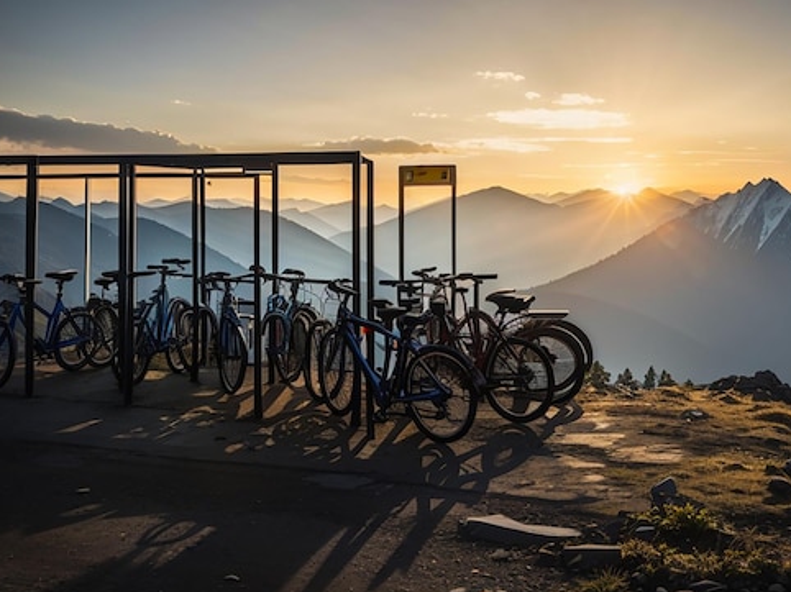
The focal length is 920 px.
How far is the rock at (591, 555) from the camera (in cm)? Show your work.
Endpoints: (560, 555), (622, 555)
True span ~ 39.1 cm
Span in pixels = 622 - 560 = 62 px
Distance from the camera = focal length * true span / span in pixels = 920 * 39.1 / 62 = 580.2 cm
